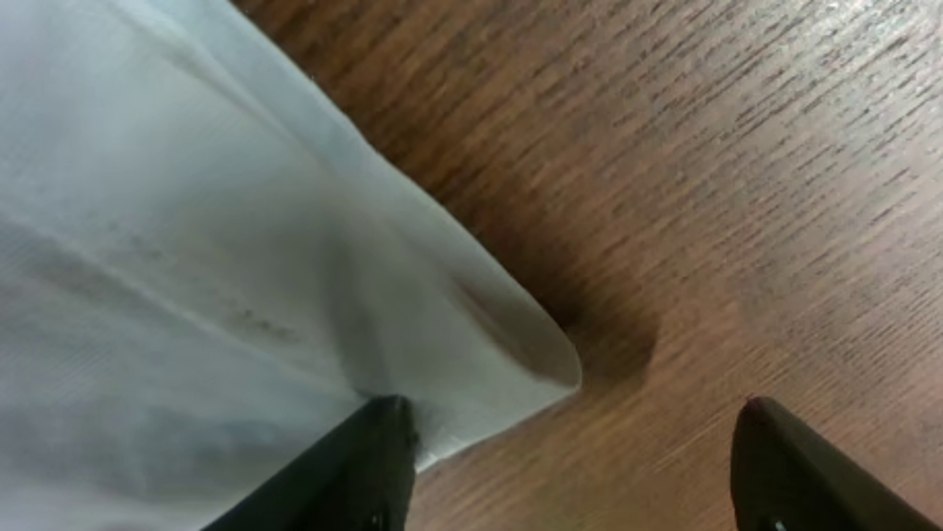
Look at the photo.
Judging by eye, the white garment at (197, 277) is 3 in from the camera.
For the fingers to point right at the white garment, the wrist-cam view says move up.
